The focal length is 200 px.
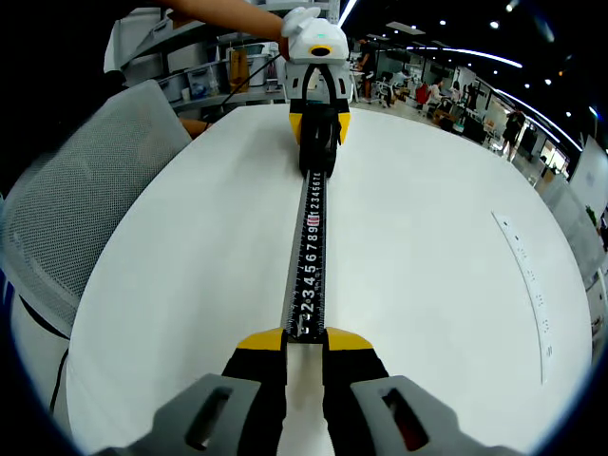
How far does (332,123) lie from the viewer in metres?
0.21

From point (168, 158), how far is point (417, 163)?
1.549 feet

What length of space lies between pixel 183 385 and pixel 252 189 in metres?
0.21

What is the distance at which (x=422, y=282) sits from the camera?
0.512ft

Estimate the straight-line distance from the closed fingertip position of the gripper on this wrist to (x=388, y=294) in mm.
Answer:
67

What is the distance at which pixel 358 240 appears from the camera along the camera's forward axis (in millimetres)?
185

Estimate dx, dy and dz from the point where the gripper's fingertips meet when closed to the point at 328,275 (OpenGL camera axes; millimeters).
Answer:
(12, 29, -35)

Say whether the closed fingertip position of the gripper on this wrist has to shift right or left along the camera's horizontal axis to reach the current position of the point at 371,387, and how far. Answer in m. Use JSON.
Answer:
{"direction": "right", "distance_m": 0.017}

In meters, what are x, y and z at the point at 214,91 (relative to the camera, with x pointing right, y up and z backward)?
(-0.573, 0.879, -0.887)

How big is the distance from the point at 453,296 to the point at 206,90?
1500 millimetres

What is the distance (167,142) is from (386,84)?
4.62 metres

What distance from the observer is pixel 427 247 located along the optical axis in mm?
183

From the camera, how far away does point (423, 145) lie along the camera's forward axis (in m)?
0.37

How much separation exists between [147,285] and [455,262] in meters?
0.31

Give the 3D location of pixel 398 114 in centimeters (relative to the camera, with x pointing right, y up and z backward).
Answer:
(174.6, 235.3, -308.0)

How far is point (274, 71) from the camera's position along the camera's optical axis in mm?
1018

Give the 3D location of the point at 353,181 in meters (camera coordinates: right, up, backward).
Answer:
(0.059, 0.070, -0.249)

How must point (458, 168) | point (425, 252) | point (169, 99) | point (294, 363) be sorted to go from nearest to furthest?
point (294, 363) < point (425, 252) < point (458, 168) < point (169, 99)

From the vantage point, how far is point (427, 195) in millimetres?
243

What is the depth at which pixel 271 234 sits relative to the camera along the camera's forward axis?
0.19 metres

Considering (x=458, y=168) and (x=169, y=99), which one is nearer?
(x=458, y=168)

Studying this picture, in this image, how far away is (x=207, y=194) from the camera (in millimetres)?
224

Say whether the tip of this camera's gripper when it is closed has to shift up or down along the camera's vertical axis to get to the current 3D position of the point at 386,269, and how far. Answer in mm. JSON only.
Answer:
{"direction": "up", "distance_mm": 32}

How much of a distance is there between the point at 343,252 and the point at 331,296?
4.5 centimetres

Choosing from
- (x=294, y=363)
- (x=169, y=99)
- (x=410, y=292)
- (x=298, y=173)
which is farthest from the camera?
(x=169, y=99)

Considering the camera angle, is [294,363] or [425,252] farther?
[425,252]

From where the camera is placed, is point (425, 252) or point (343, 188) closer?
point (425, 252)
